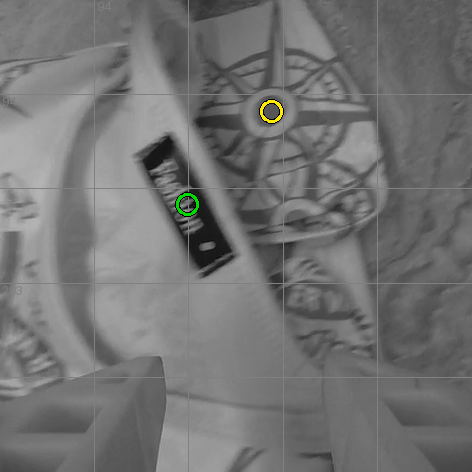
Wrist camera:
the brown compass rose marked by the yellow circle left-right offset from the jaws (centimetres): 1.3 right
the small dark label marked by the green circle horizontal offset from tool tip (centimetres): 1.9 left
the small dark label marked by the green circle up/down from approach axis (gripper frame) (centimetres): 1.5 up
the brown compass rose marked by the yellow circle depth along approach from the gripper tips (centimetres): 11.2
